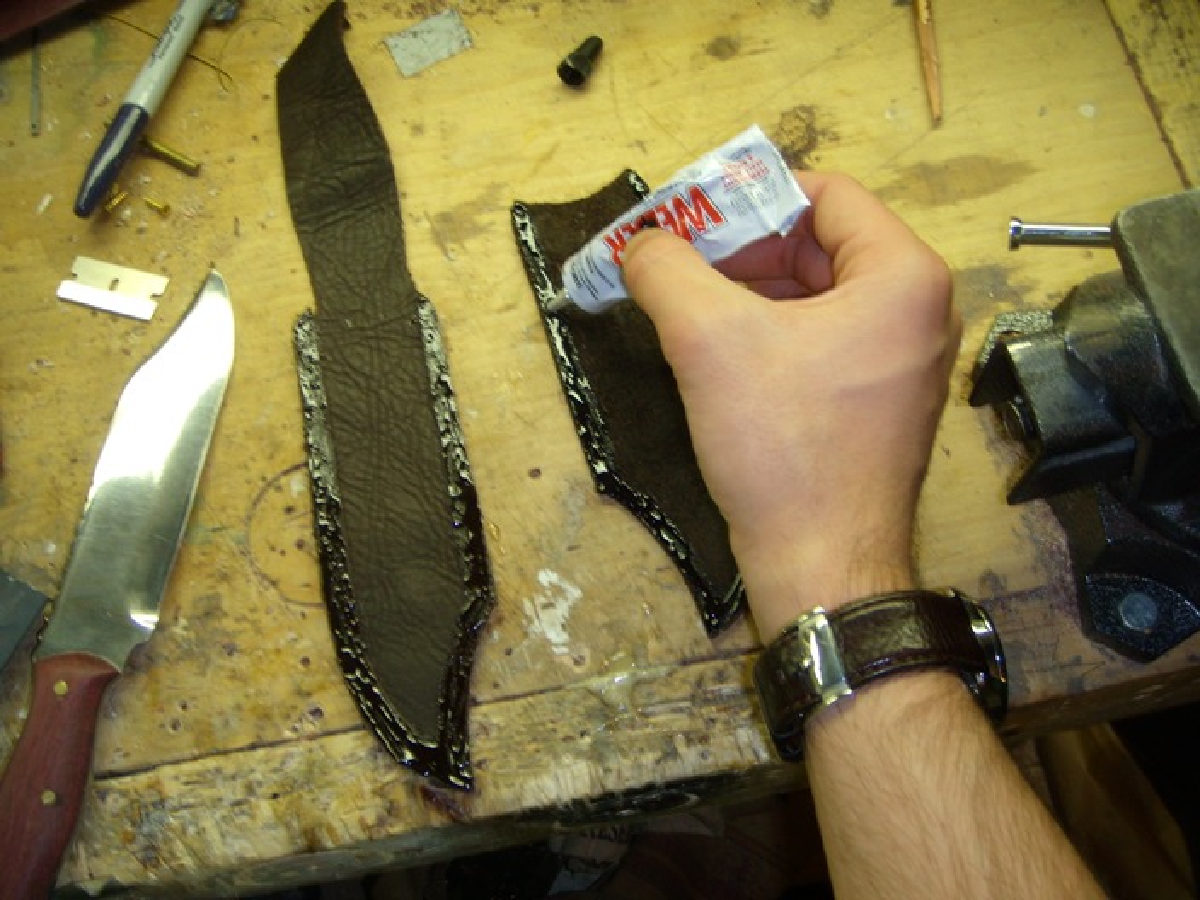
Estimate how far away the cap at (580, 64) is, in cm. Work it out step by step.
Opposite edges: (597, 35), (566, 85)
Actual size ~ 2.5 cm
Size in the image = sqrt((597 - 566)**2 + (85 - 35)**2) = 59 px
Focal length ~ 1320 px
Depth = focal length * actual size / size in the image = 1320 * 2.5 / 59 = 55.9 cm
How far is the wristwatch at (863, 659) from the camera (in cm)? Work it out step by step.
Opposite edges: (756, 692), (1002, 649)
Actual size ~ 7.6 cm
Size in the image = sqrt((1002 - 756)**2 + (692 - 649)**2) = 250 px
Depth = focal length * actual size / size in the image = 1320 * 7.6 / 250 = 40.1 cm
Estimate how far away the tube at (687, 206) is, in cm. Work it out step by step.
Opposite edges: (548, 311), (788, 164)
Actual size ~ 10.8 cm
Size in the image = sqrt((788 - 548)**2 + (311 - 164)**2) = 281 px
Depth = focal length * actual size / size in the image = 1320 * 10.8 / 281 = 50.7 cm
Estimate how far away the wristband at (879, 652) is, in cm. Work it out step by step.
Opposite edges: (756, 693), (1001, 649)
Actual size ~ 7.6 cm
Size in the image = sqrt((1001 - 756)**2 + (693 - 649)**2) = 249 px
Depth = focal length * actual size / size in the image = 1320 * 7.6 / 249 = 40.3 cm
